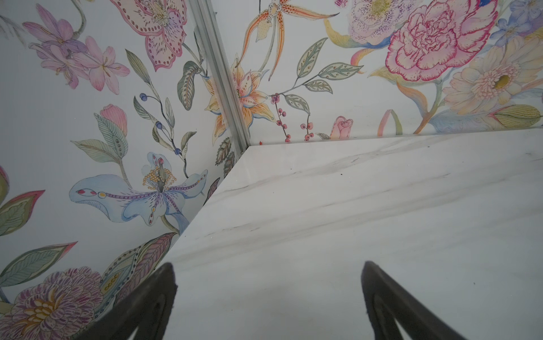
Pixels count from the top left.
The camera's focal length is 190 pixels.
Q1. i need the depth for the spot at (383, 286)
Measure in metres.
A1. approximately 0.078 m

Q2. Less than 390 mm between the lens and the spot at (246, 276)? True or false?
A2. true

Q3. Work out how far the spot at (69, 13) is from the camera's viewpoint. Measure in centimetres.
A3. approximately 23.4 cm

